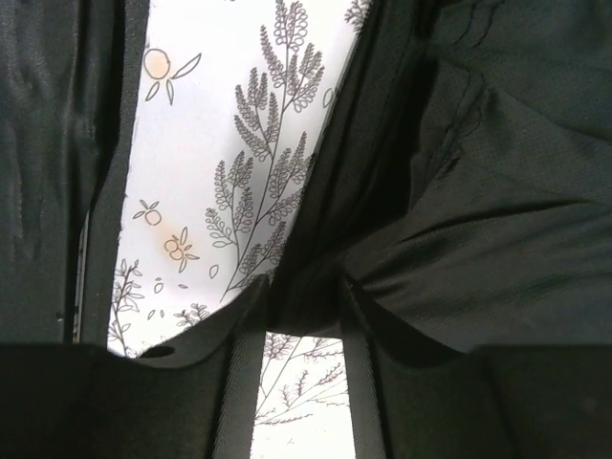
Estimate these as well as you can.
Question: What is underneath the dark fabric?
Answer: The dark fabric is on a white surface with a printed plant pattern.

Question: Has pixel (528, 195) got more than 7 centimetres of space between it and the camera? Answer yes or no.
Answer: yes

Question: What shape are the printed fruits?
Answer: Roughly round

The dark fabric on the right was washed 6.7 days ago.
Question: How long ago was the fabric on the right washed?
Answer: It was washed 6.7 days ago.

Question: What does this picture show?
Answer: A gripper is reaching toward dark, crumpled fabric lying on a white surface printed with leafy sprigs and small orange fruits.

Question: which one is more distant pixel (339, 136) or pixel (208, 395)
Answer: pixel (339, 136)

